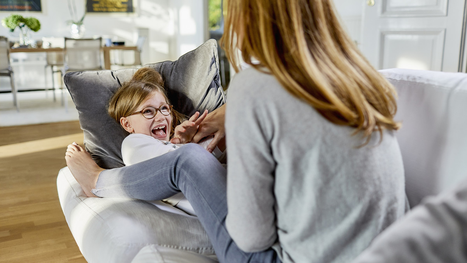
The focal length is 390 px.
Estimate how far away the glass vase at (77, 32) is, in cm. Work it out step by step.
Edges: (75, 24), (75, 38)
Physical span ≈ 20.3 cm
Span in pixels = 38 - 24 = 14 px
Depth = focal length · physical span / span in pixels = 390 · 20.3 / 14 = 565.5 cm
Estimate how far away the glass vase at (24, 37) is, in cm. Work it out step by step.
Edges: (24, 24), (25, 46)
Physical span ≈ 27.2 cm
Span in pixels = √((25 - 24)² + (46 - 24)²) = 22 px
Depth = focal length · physical span / span in pixels = 390 · 27.2 / 22 = 482.2 cm
